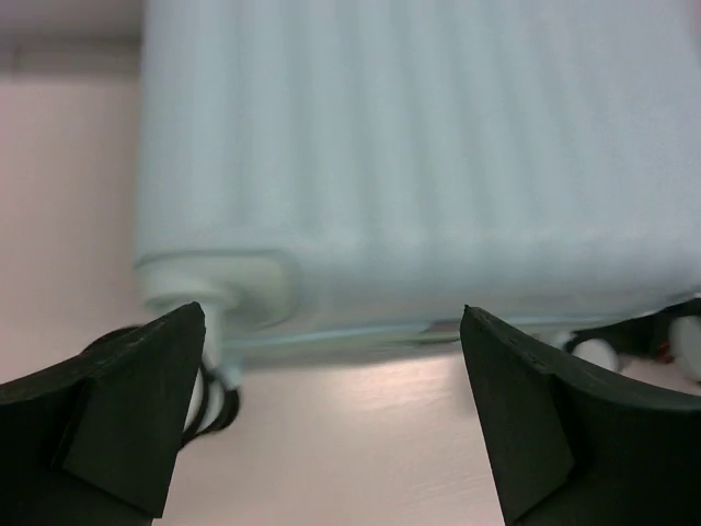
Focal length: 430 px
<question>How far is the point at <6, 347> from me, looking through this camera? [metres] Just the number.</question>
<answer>0.383</answer>
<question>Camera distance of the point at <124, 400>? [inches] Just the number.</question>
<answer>3.7</answer>
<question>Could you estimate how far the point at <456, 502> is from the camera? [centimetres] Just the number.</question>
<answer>40.9</answer>
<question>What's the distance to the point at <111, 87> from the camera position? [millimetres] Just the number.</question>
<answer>493</answer>
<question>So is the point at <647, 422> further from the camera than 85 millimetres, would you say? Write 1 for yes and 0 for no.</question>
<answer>0</answer>
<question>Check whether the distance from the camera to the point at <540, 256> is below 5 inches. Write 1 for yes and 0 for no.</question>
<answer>0</answer>
